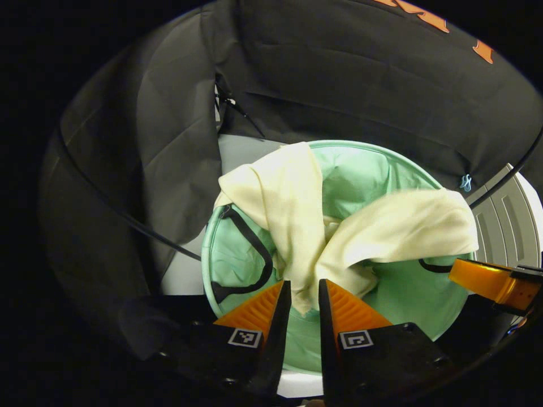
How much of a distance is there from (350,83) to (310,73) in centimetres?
17.4

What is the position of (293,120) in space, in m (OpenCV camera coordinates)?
(0.091, -0.460, 0.790)

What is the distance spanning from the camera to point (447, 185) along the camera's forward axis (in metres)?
0.777

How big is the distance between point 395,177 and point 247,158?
0.647 metres

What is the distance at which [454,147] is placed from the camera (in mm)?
539

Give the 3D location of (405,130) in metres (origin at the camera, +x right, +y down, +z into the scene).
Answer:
(0.618, -0.415, 0.625)

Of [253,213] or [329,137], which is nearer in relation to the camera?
[253,213]

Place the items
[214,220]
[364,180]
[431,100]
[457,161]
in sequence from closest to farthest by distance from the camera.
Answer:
[214,220], [364,180], [431,100], [457,161]

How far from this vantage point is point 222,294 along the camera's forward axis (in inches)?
7.01

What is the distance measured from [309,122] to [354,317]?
34.73 inches

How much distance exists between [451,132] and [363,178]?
803 millimetres

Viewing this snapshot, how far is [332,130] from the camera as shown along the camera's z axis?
78.2 cm

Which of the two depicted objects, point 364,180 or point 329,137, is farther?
point 329,137

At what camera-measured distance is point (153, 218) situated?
529mm

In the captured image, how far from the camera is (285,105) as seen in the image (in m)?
0.728

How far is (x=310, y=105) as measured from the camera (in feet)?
2.283

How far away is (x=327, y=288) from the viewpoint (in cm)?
12.0

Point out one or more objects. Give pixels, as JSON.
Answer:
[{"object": "cream garment", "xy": [297, 209]}, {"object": "hamper", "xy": [228, 265]}]
